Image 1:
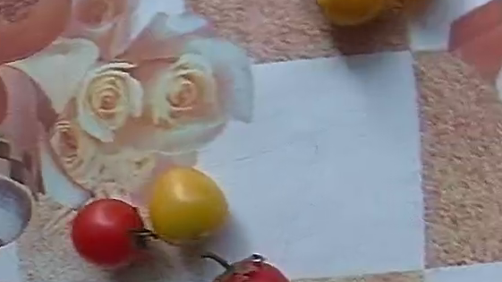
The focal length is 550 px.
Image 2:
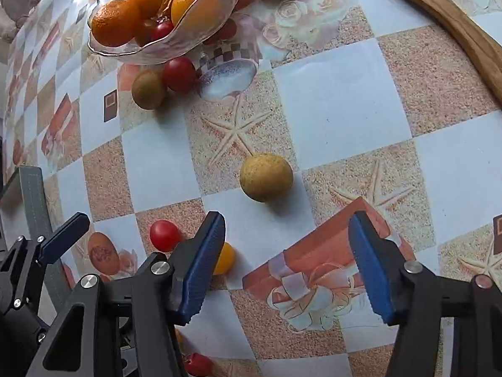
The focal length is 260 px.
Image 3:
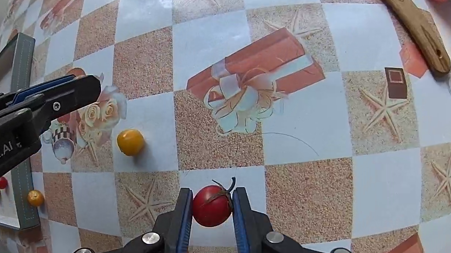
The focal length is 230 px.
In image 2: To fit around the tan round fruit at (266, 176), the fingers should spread 2.8 cm.
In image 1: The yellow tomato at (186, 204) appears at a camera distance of 15.0 cm.
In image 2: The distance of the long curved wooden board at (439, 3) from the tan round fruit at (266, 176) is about 14.7 cm.
